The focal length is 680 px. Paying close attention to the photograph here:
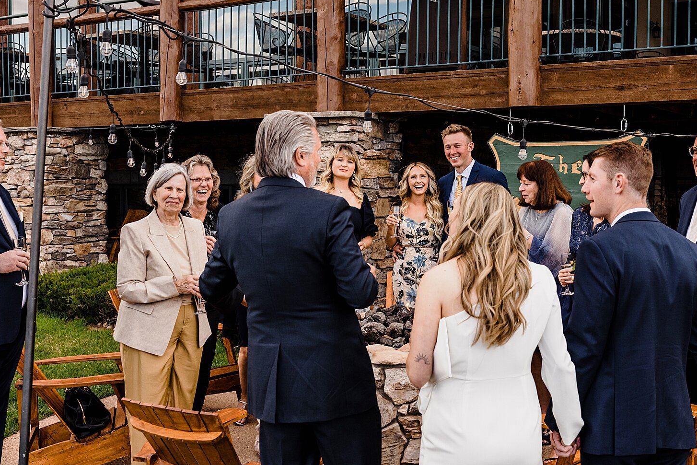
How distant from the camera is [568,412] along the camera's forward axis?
2491 mm

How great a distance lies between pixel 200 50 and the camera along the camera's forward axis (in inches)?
320

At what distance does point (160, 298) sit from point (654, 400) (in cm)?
260

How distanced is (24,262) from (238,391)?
7.55 ft

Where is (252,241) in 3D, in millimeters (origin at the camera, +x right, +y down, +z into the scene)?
(-365, 36, 2621)

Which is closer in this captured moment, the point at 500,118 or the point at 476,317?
the point at 476,317

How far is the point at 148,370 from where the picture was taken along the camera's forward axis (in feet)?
12.9

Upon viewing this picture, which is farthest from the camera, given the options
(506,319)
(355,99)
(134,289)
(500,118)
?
(355,99)

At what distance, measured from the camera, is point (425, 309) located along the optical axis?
95.5 inches

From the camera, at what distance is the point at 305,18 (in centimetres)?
829

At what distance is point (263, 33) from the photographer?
850cm

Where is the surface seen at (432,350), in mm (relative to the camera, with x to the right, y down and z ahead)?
(302, 423, 2446)

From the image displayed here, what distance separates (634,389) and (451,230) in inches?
34.7

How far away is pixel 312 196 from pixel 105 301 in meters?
6.83

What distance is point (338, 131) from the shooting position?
7.50m

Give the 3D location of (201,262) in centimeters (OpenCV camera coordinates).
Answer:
(-88, 18, 413)

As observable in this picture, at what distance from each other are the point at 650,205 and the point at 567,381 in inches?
309

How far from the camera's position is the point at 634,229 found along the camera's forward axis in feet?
8.22

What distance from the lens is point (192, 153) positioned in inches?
444

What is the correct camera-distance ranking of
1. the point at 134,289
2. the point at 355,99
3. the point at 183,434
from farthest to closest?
the point at 355,99 > the point at 134,289 > the point at 183,434

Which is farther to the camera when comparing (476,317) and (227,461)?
(227,461)

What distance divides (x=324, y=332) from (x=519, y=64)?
4.75 meters

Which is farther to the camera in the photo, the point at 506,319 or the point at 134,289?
the point at 134,289
